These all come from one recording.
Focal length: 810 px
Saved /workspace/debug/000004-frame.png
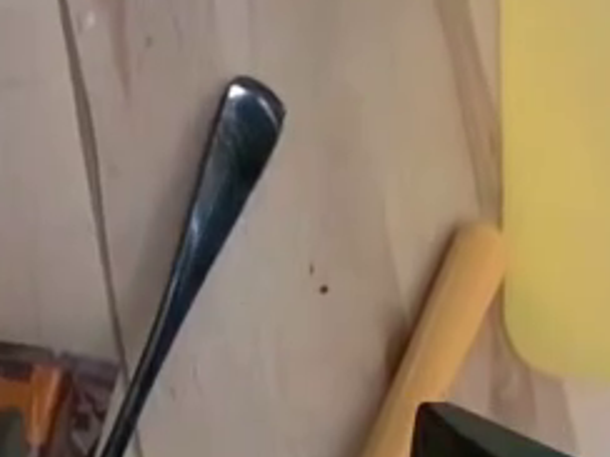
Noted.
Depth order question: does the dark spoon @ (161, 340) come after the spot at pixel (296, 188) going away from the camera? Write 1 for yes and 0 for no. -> 0
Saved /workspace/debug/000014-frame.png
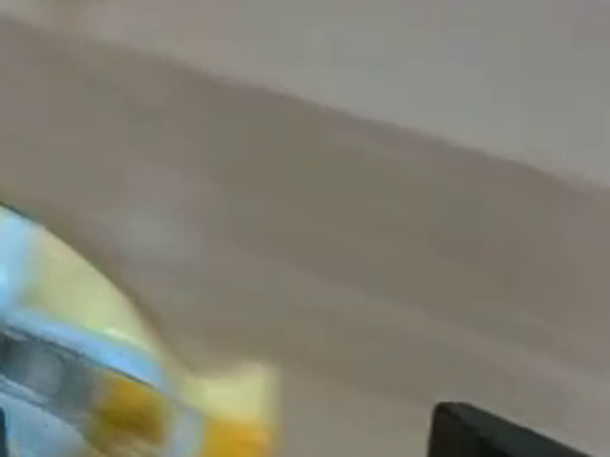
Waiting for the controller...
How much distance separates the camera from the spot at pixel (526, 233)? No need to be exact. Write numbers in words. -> one hundred forty-four millimetres
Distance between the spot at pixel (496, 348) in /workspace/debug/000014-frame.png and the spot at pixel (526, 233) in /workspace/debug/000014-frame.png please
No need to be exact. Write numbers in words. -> twenty millimetres
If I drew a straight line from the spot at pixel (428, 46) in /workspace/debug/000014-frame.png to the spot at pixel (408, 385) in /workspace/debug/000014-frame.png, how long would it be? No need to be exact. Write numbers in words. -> fifty-seven millimetres
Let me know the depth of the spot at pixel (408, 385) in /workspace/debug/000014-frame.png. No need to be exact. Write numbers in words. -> one hundred forty-four millimetres
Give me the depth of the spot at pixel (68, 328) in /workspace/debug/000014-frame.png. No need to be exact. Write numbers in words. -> one hundred sixteen millimetres
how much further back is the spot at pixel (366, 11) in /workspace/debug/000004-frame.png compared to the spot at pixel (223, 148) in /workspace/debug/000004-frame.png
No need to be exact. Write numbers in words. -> thirty-five millimetres
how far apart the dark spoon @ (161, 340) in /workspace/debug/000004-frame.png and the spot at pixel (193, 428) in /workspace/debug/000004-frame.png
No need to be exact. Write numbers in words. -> twenty-five millimetres
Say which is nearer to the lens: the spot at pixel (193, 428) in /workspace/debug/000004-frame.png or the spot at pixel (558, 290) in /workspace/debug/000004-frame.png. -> the spot at pixel (193, 428) in /workspace/debug/000004-frame.png
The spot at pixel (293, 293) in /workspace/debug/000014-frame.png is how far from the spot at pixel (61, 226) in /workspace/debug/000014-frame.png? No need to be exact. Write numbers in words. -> forty-two millimetres
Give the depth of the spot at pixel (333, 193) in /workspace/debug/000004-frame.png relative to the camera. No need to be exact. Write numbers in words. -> two hundred thirty-seven millimetres
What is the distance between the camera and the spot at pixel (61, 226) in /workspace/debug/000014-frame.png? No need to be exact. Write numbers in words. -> one hundred thirty-eight millimetres
